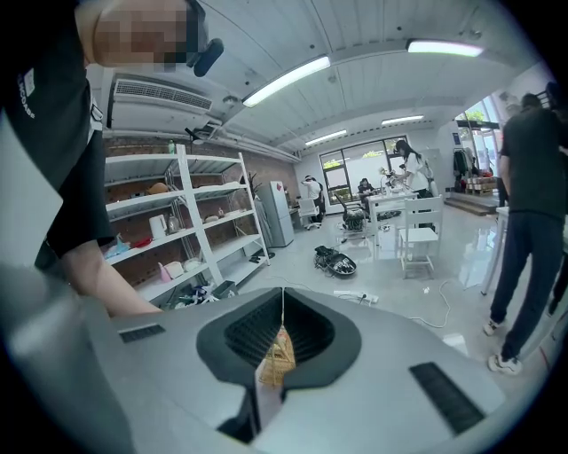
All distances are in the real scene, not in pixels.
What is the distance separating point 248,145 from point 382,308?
11.886 feet

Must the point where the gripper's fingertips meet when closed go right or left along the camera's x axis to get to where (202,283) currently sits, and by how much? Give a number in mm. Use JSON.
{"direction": "left", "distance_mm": 1335}

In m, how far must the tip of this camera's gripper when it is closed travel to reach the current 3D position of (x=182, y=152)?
1.83

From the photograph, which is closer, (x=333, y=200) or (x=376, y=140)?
(x=376, y=140)

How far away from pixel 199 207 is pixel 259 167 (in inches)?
83.97

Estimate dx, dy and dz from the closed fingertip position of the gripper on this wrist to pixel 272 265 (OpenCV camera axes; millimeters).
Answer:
(-237, 684, 2268)

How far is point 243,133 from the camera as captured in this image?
2846mm

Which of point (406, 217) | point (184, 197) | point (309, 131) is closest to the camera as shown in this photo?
point (406, 217)

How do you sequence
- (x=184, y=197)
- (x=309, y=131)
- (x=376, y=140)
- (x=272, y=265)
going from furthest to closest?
1. (x=376, y=140)
2. (x=309, y=131)
3. (x=272, y=265)
4. (x=184, y=197)

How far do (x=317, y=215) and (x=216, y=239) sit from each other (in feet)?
10.27

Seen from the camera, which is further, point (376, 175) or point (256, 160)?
point (376, 175)

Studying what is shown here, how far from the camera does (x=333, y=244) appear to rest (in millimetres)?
2581

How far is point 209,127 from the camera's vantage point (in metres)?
1.86

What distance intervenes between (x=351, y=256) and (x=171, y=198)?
8.212 ft

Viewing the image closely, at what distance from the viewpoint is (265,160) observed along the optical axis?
3808 millimetres

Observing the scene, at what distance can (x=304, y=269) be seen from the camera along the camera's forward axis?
1975 mm

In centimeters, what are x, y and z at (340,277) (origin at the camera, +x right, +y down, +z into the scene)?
(67.6, 65.5, 153.2)

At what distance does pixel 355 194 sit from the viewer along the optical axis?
4480mm

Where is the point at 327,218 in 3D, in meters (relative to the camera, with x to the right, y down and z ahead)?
(1.631, -0.248, 5.040)

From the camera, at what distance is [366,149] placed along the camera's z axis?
3.79m

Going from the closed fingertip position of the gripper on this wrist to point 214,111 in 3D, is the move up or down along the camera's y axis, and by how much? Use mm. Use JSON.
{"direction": "up", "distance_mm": 2065}

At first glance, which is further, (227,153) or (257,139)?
(257,139)

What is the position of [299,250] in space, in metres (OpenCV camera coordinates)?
(0.288, 0.526, 2.730)

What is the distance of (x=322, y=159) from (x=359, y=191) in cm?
180.6

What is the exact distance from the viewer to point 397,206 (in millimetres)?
1928

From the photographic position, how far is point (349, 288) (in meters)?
1.31

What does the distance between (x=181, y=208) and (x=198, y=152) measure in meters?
1.13
